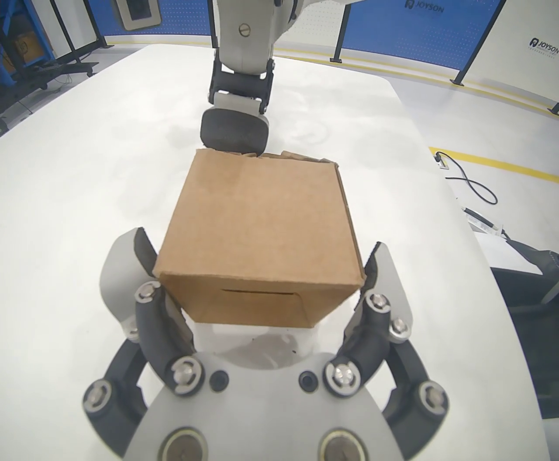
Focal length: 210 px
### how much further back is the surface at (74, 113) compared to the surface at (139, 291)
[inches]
By about 8.2 inches.

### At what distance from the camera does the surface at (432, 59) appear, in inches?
Depth: 89.1 inches.

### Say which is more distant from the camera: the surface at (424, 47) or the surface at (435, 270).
It's the surface at (424, 47).

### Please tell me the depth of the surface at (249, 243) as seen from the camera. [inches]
Maybe 3.4 inches.

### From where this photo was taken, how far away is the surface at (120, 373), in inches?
About 2.7 inches.

